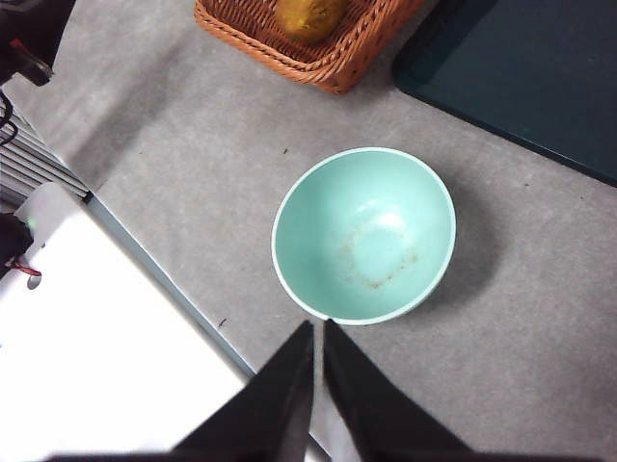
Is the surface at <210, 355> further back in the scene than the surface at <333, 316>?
Yes
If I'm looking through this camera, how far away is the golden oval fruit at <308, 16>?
About 38 cm from the camera.
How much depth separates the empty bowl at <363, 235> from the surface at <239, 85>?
11 cm behind.
